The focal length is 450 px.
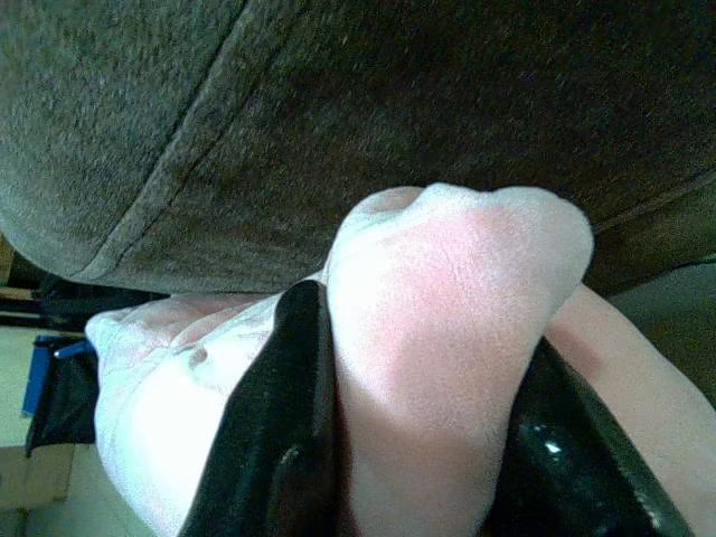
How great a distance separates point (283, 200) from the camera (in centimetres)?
12.3

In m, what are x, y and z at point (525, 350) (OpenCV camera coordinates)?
(0.022, 0.011, 0.060)

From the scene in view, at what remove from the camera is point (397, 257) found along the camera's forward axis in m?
0.07

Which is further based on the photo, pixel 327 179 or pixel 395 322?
pixel 327 179

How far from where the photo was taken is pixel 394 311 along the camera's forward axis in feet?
0.21

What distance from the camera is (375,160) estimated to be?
108 mm

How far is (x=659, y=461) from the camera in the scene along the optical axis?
8.0 cm

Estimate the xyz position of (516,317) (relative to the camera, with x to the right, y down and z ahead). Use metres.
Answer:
(0.021, 0.007, 0.060)

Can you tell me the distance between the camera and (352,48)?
8.4cm

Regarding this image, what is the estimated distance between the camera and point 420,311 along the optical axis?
6.2cm

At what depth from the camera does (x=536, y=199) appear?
0.07 m

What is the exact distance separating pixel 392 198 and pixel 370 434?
0.161 feet

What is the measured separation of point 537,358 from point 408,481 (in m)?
0.03

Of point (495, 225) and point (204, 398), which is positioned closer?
point (495, 225)

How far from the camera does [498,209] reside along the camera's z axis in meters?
0.07

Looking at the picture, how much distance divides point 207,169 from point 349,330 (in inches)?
2.94

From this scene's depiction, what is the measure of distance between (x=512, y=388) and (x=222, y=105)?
0.07 m

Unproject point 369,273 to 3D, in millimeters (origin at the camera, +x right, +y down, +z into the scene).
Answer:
(2, 1, 67)

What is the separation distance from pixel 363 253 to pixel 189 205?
0.06m

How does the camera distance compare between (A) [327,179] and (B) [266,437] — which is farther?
(A) [327,179]

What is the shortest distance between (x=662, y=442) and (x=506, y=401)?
0.155 feet
